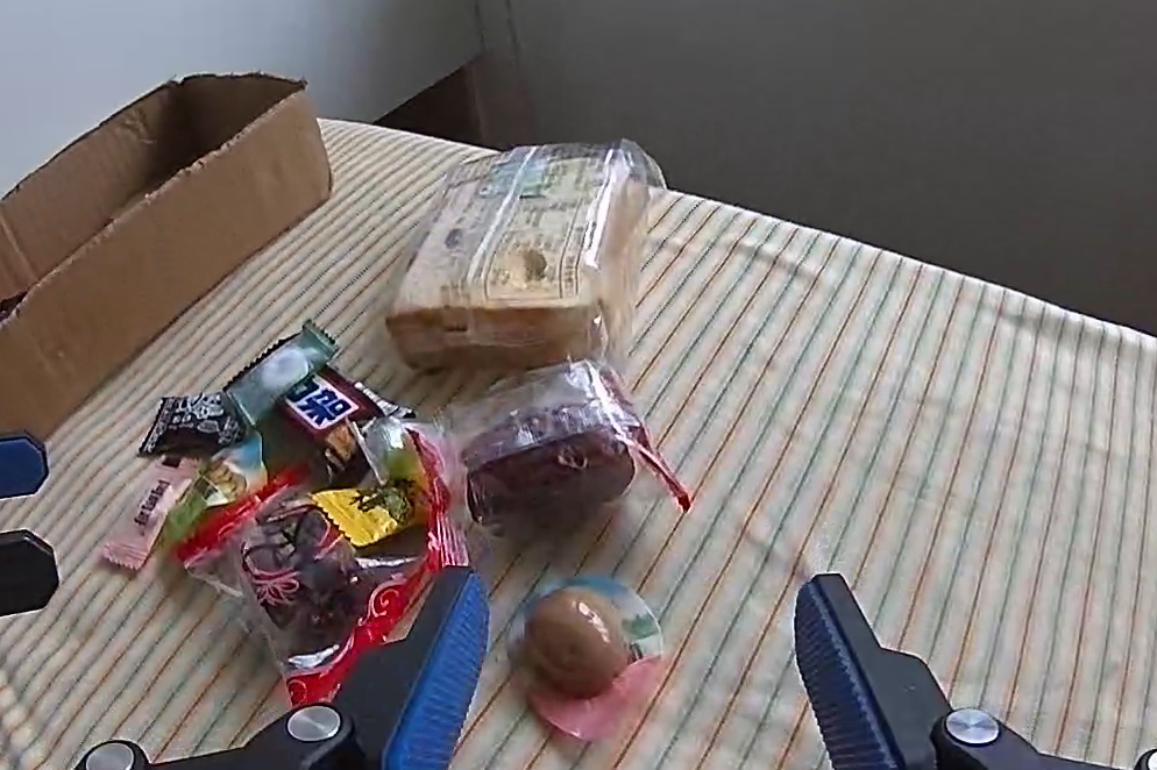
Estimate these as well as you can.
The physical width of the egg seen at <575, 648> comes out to 2.8 centimetres.
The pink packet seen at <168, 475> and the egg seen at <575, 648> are 17.0 centimetres apart.
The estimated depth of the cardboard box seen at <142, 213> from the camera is 24.2 centimetres.
